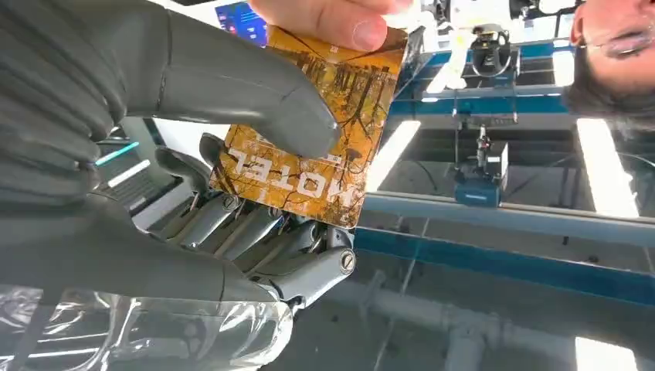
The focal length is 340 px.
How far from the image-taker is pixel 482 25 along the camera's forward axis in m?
1.825

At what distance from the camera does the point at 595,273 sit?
180.3 centimetres

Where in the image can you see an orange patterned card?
(362, 101)

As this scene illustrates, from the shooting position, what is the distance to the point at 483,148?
2.174m

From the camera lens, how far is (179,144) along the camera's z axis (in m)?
3.683
